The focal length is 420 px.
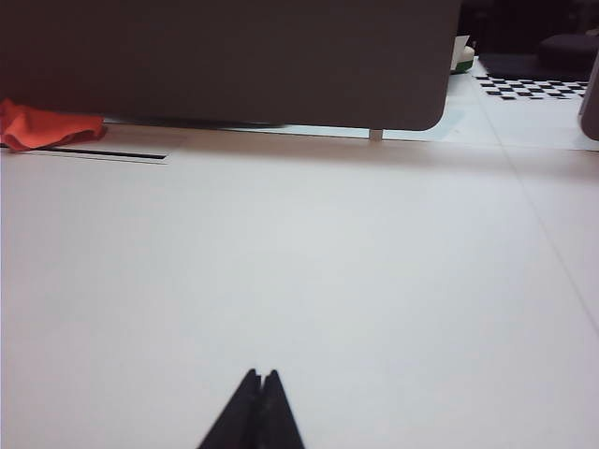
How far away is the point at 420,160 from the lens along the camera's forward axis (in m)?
0.644

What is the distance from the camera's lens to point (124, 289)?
15.84 inches

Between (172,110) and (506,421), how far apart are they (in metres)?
0.675

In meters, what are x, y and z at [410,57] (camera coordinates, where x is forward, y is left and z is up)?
(0.624, -0.154, 0.242)

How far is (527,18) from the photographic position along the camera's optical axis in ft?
8.577

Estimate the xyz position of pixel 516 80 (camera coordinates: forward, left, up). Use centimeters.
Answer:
(102.7, -50.7, 34.2)

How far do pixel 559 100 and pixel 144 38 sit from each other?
0.813 m

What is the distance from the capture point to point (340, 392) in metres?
0.305

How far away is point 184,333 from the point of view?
0.354 meters

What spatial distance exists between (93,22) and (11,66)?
0.662 feet

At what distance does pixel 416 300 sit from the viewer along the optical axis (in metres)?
0.385

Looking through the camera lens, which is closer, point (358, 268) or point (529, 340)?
point (529, 340)

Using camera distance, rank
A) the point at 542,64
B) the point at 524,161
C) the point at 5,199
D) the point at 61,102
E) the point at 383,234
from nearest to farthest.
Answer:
the point at 383,234
the point at 5,199
the point at 524,161
the point at 61,102
the point at 542,64

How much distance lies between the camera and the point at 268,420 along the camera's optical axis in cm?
8.1

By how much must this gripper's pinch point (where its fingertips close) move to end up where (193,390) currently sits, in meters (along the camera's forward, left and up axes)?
(0.212, 0.071, -0.083)

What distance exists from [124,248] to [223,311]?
0.155 metres

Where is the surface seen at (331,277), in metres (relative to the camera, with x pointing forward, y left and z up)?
(0.413, -0.026, -0.053)

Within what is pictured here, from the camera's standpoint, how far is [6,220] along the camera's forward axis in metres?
0.510

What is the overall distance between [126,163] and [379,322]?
1.553ft

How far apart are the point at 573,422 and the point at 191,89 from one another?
0.672 metres

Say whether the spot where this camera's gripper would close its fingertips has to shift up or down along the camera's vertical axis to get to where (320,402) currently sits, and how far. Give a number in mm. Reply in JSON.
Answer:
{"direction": "down", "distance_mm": 88}

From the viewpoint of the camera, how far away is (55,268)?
42.9cm

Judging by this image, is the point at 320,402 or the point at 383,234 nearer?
the point at 320,402

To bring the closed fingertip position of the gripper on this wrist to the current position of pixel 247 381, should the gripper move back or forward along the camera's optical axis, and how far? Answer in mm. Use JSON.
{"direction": "forward", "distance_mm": 188}

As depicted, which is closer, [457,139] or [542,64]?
[457,139]

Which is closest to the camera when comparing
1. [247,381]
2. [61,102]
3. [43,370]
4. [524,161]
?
[247,381]

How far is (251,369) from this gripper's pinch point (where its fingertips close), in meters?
0.239
